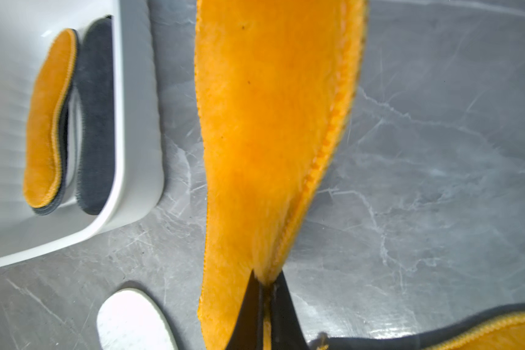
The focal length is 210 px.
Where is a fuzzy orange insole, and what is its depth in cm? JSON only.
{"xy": [44, 169], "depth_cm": 24.3}
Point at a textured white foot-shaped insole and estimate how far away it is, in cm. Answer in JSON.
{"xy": [131, 325], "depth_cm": 21.6}
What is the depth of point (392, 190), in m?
0.182
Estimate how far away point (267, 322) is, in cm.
7.1
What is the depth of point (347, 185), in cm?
19.2
